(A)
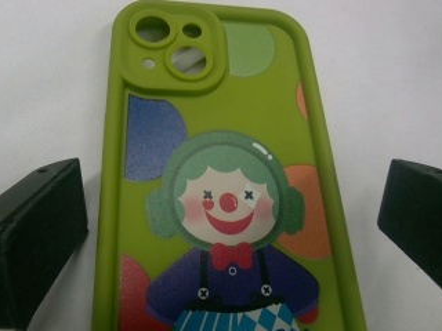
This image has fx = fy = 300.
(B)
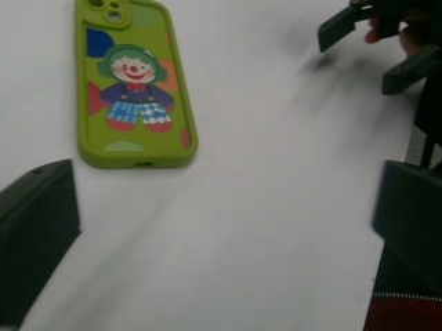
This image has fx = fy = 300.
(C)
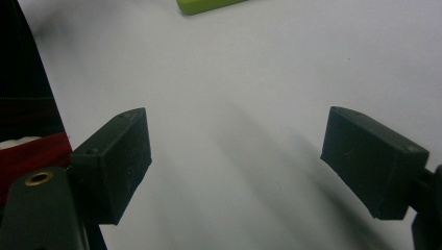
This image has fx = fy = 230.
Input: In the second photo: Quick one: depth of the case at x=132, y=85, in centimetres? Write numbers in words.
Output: Twenty centimetres
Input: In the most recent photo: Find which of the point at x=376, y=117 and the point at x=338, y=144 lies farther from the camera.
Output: The point at x=376, y=117
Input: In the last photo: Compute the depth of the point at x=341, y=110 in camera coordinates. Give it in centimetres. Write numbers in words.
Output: Nine centimetres
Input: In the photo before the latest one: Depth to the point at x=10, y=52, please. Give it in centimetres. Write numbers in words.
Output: Nineteen centimetres
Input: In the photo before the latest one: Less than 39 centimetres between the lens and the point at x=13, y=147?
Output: Yes
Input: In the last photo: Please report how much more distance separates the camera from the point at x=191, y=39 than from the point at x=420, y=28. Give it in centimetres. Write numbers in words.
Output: Seven centimetres
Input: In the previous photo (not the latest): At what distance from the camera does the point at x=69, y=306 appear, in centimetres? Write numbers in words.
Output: Fourteen centimetres
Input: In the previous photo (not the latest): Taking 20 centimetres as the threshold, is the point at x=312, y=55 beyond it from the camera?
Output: Yes
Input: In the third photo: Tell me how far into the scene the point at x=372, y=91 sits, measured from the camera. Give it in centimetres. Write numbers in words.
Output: Twelve centimetres
